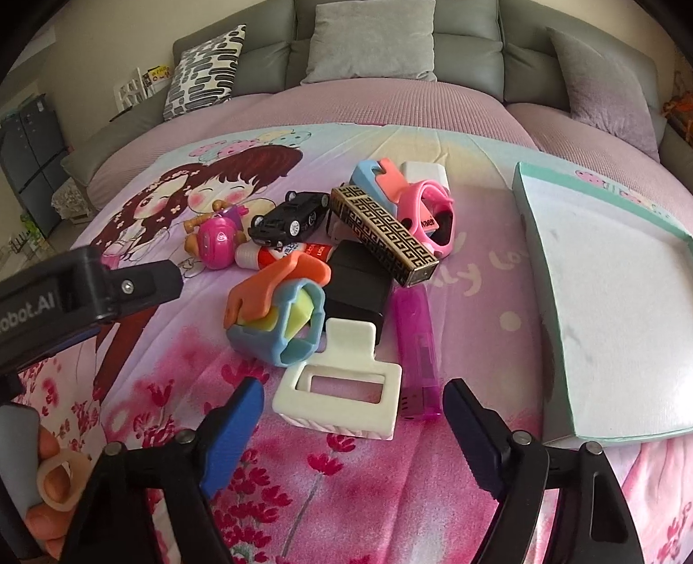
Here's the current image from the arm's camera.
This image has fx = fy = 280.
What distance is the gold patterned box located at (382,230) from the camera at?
~15 cm
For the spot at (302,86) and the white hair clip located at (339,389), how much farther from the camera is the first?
~55 cm
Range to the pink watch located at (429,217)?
~18 cm
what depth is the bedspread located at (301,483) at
~10 cm
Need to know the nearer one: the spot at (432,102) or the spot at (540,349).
the spot at (540,349)
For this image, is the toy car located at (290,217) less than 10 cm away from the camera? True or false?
false
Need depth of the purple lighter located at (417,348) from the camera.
~14 cm
